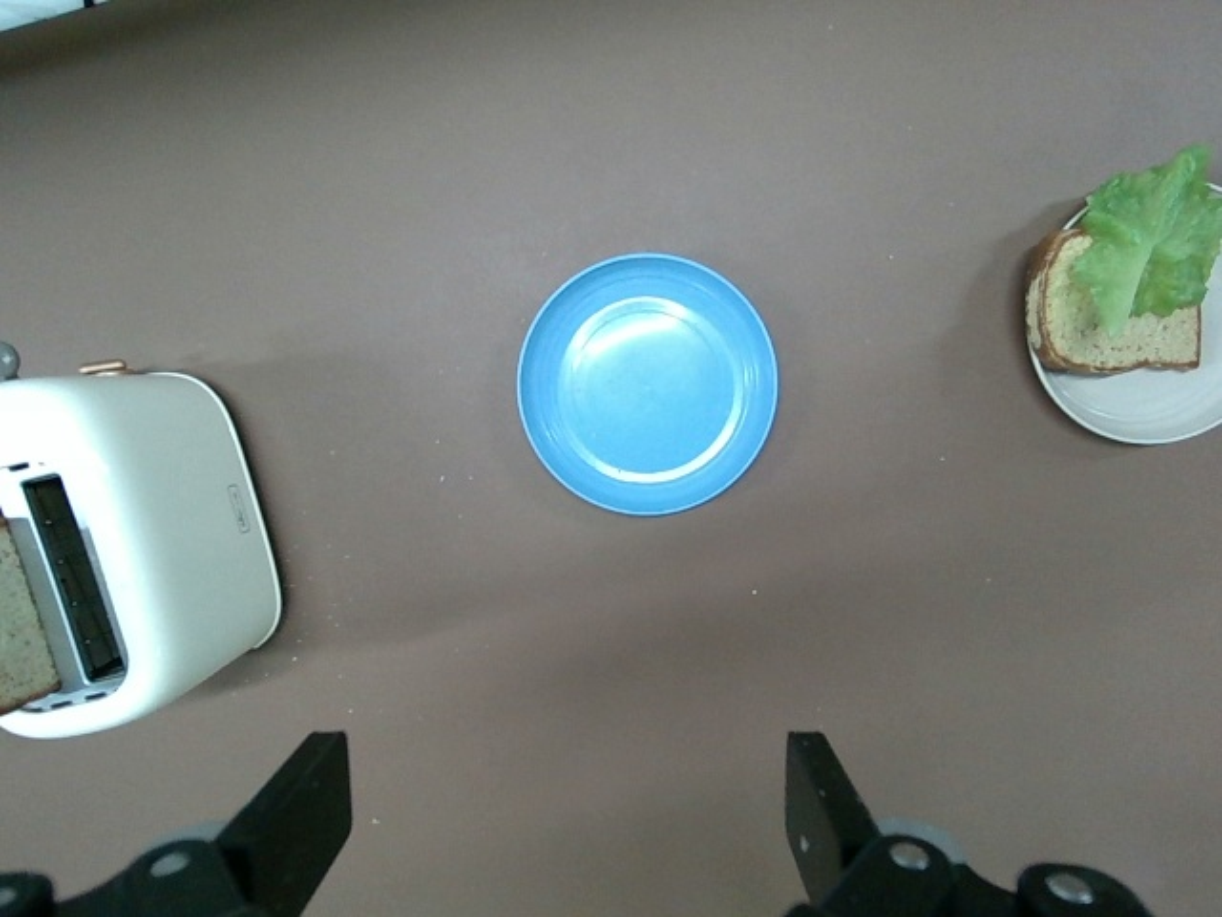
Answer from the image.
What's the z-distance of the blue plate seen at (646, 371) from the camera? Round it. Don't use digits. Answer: fifty-eight centimetres
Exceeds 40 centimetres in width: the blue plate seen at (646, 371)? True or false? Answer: false
